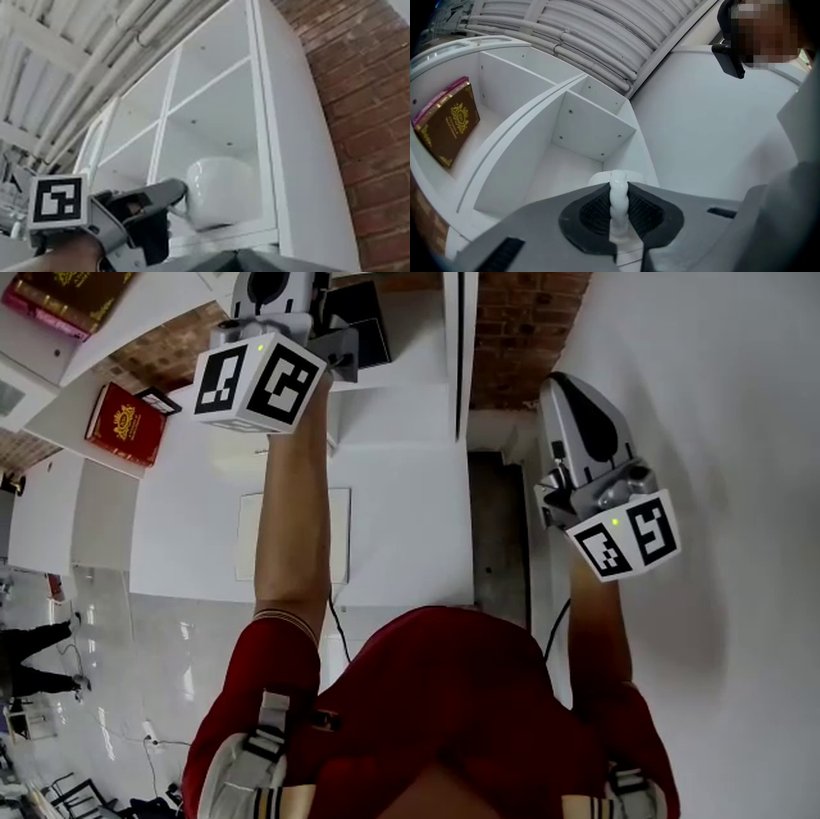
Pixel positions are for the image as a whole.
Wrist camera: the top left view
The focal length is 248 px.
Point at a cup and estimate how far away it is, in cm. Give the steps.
Pixel: (222, 193)
Endpoints: (219, 155), (223, 226)
Apparent size = √((223 - 219)² + (226 - 155)²) = 71 px
True size ≈ 9.5 cm
Distance = focal length × true size / apparent size = 248 × 9.5 / 71 = 33.2 cm
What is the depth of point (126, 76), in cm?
175.0
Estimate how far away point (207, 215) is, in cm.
30.4
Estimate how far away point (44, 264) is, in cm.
19.6
